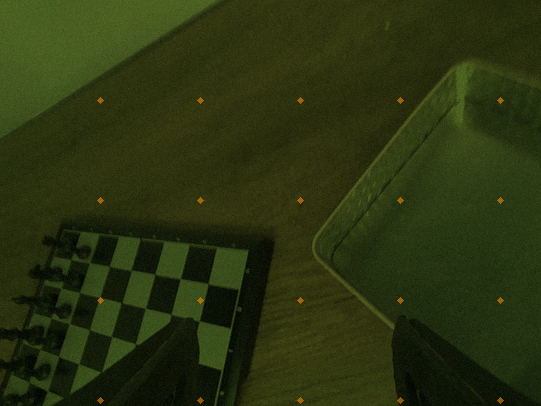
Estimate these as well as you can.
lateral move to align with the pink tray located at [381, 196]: right by 7 cm
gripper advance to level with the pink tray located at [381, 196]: 19 cm
